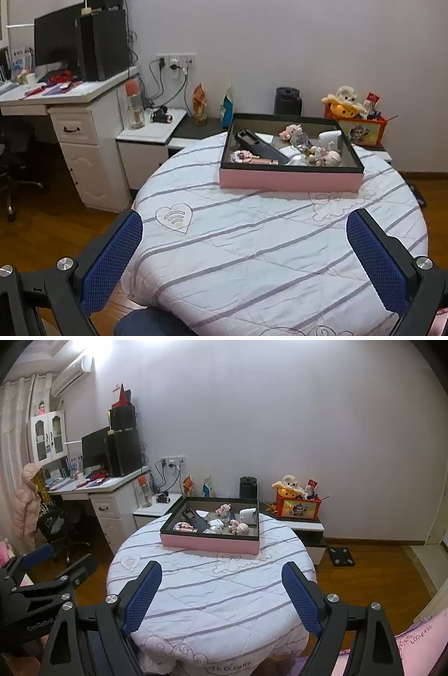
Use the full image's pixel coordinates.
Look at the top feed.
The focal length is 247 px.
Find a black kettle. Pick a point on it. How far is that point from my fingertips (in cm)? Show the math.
Where the fingertips would meet: pixel (241, 204), depth ~ 13.1 cm
Black kettle: pixel (287, 100), depth ~ 129.2 cm
Forward = object depth - fingertip depth = 129.2 - 13.1 = 116.1 cm
Right of the fingertips ~ 24.1 cm
Down from the fingertips ~ -24.6 cm
Total distance = sqrt(forward**2 + right**2 + down**2) = sqrt(116.1**2 + 24.1**2 + (-24.6)**2) = 121.1 cm
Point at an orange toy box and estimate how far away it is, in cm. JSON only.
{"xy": [361, 128], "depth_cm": 122.2}
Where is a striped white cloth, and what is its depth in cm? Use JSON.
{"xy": [268, 256], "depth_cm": 33.5}
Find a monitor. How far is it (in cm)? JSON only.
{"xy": [60, 45], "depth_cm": 120.6}
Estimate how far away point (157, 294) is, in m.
0.283
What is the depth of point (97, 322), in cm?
71.1
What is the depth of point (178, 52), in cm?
137.4
